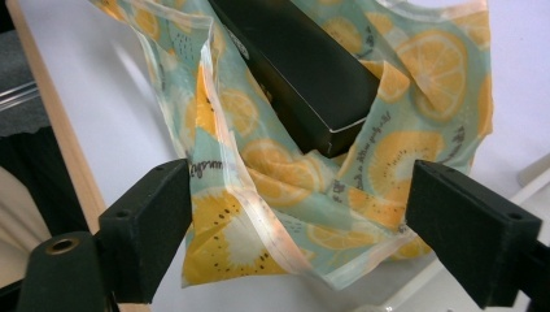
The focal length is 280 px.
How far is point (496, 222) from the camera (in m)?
0.063
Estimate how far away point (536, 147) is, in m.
0.205
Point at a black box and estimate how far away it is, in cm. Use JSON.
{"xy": [298, 72], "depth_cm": 16.6}
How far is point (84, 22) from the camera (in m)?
0.268
